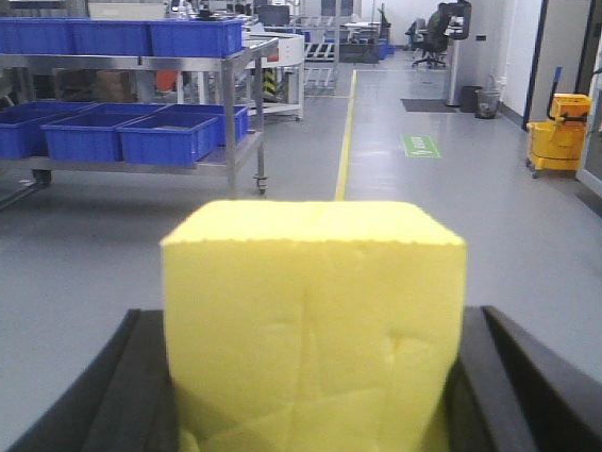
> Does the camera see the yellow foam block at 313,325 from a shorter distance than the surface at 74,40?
Yes.
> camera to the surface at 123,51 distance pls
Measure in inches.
92.5 in.
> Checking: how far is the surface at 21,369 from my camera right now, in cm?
168.5 cm.
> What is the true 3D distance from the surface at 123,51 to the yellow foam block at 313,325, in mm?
2531 mm.
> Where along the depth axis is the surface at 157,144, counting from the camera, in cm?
237.9 cm.
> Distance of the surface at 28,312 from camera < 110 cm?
No.
